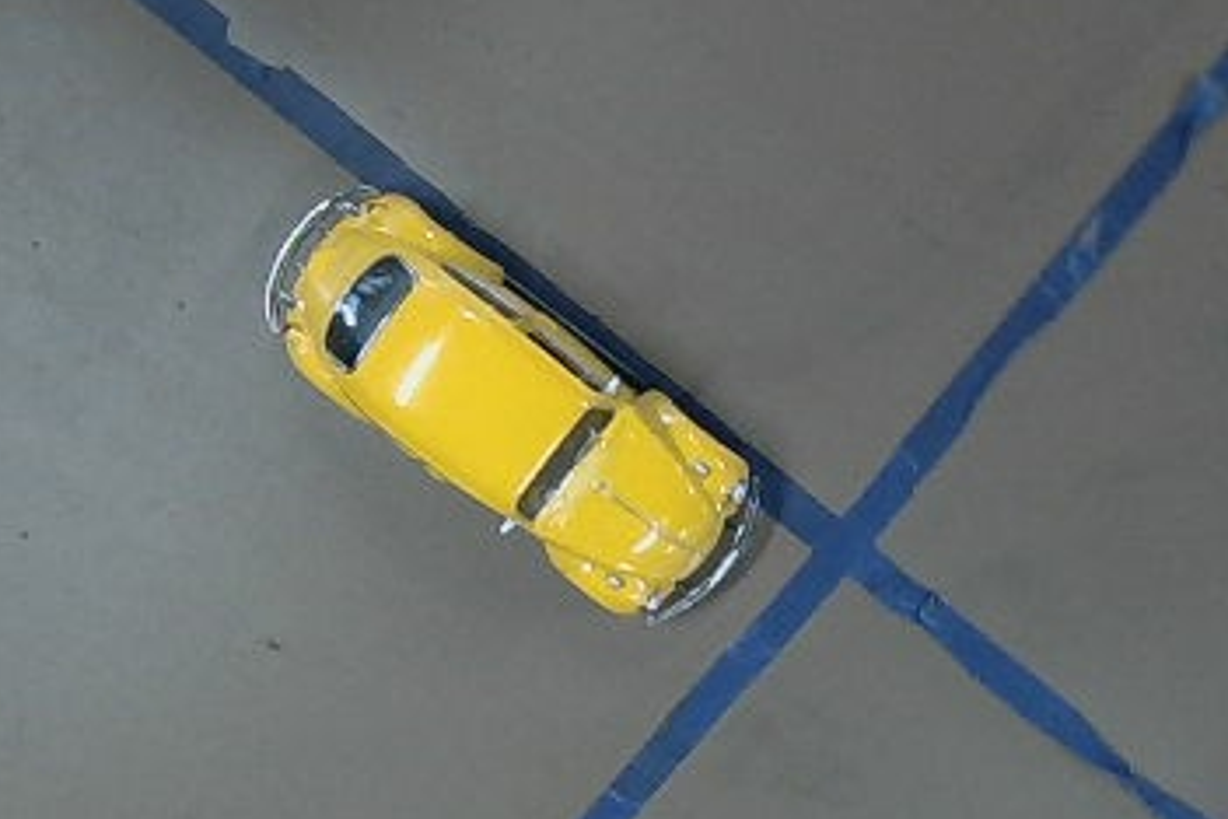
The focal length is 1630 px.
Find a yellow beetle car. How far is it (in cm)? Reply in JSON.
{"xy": [400, 323], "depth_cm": 35.3}
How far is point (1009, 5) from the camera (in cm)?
36.8
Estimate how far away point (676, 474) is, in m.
0.37
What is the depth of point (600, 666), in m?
0.41
